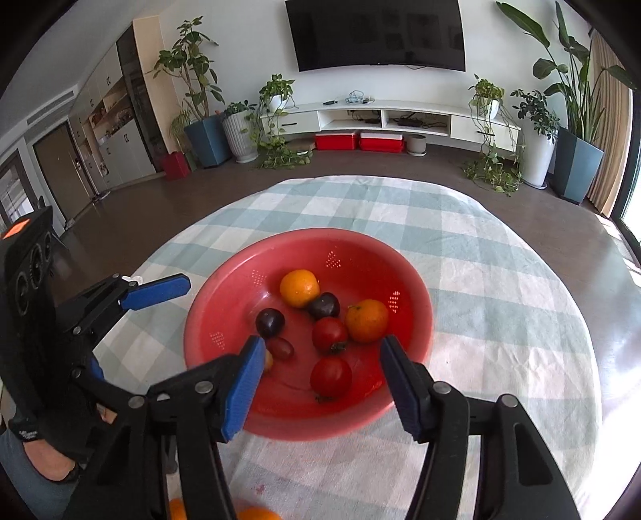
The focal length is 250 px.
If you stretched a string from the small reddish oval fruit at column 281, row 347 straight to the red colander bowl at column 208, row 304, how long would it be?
Around 7.4 cm
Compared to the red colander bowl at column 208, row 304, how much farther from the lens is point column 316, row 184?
Around 23.9 cm
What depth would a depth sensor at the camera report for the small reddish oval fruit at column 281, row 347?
Around 20.5 cm
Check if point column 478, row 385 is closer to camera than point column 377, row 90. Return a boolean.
True
